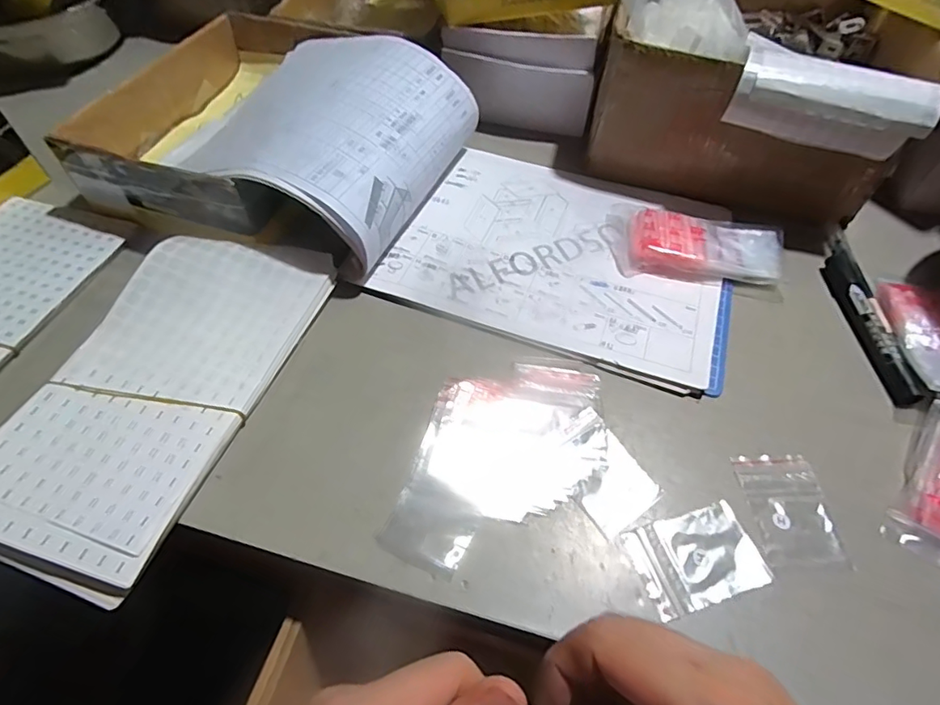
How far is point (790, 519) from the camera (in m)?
0.311
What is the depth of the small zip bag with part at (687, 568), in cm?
29.2
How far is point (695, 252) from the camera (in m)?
0.417
